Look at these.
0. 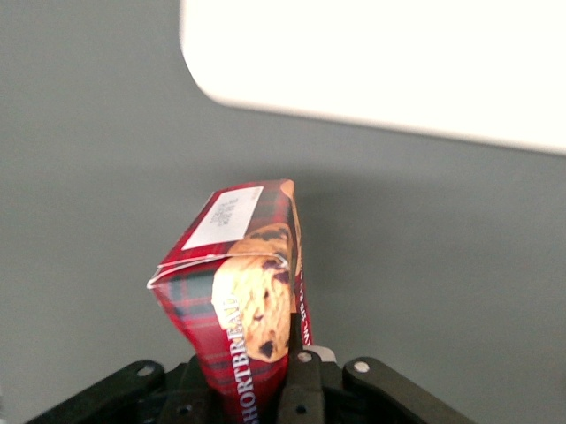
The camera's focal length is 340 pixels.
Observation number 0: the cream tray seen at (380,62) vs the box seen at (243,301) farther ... the cream tray
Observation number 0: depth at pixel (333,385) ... 107 mm
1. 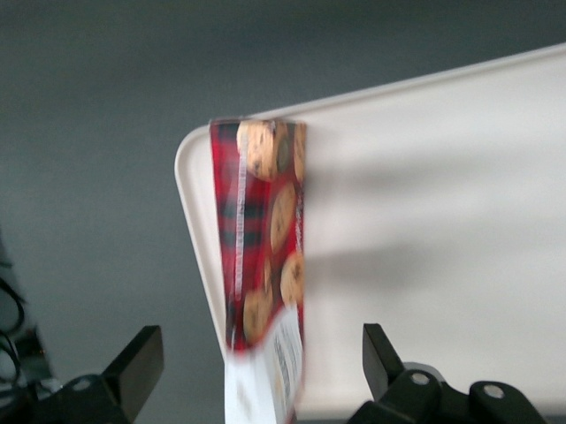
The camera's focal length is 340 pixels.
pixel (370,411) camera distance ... 83 mm
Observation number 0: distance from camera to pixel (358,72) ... 200 mm
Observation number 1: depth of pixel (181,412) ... 346 mm
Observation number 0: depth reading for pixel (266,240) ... 94 mm
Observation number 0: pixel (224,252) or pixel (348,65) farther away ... pixel (348,65)
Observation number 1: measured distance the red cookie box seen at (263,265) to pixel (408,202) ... 131 mm
